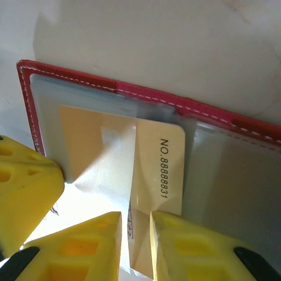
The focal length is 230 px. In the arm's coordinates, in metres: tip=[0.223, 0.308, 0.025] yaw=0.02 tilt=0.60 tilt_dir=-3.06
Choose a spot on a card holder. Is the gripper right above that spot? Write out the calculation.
Card holder: at (152, 94)
Where the gripper would land: (144, 214)
Error right in the image ~ -0.001 m
Error up in the image ~ 0.051 m
Image right, in the arm's axes = (cos(yaw), sin(yaw)) = (cos(0.02), sin(0.02)) = (1.000, 0.020)
Image up, in the arm's axes = (-sin(yaw), cos(yaw)) = (-0.020, 1.000)
Move = error right * image right + error up * image up = -0.001 * (1.000, 0.020) + 0.051 * (-0.020, 1.000) = (-0.002, 0.051) m
Target = tip + move = (0.223, 0.308) + (-0.002, 0.051) = (0.221, 0.359) m
Distance to move = sqrt((-0.002)**2 + 0.051**2) = 0.051 m
Lined up (within 0.02 m)? 0.051 >= 0.02, so no
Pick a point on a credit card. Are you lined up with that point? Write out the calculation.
Credit card: at (161, 170)
Where the gripper would land: (144, 214)
Error right in the image ~ 0.006 m
Error up in the image ~ 0.025 m
Image right, in the arm's axes = (cos(yaw), sin(yaw)) = (cos(0.02), sin(0.02)) = (1.000, 0.020)
Image up, in the arm's axes = (-sin(yaw), cos(yaw)) = (-0.020, 1.000)
Move = error right * image right + error up * image up = 0.006 * (1.000, 0.020) + 0.025 * (-0.020, 1.000) = (0.005, 0.025) m
Target = tip + move = (0.223, 0.308) + (0.005, 0.025) = (0.228, 0.333) m
Distance to move = sqrt(0.005**2 + 0.025**2) = 0.025 m
Lined up (within 0.02 m)? 0.025 >= 0.02, so no
